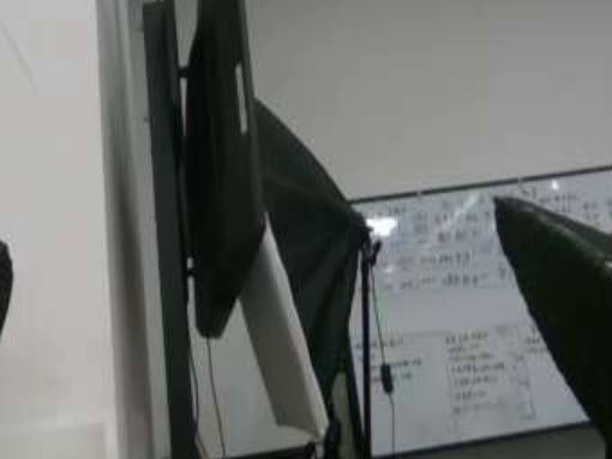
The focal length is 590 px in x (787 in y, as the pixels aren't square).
<question>Where along the depth axis is the surface at (x=267, y=351), counting from the camera (feet)? Digits only.</question>
<answer>4.9</answer>
<question>Compared with the surface at (x=397, y=318), is the surface at (x=604, y=16) closer to the camera? Write 1 for yes and 0 for no.</question>
<answer>0</answer>
<question>What's the z-distance of the surface at (x=384, y=23) from the camera (feet)? Digits only.</question>
<answer>10.7</answer>
<question>Nearer to camera: the surface at (x=289, y=255), or the surface at (x=129, y=333)?</question>
<answer>surface at (x=129, y=333)</answer>
<question>What's the as-the-crow-flies distance from the surface at (x=384, y=23) to the surface at (x=397, y=318) (feet)? Digits only.</question>
<answer>4.1</answer>
<question>Report the depth value at the surface at (x=274, y=65). Report lengths in feet. Digits only.</question>
<answer>10.1</answer>
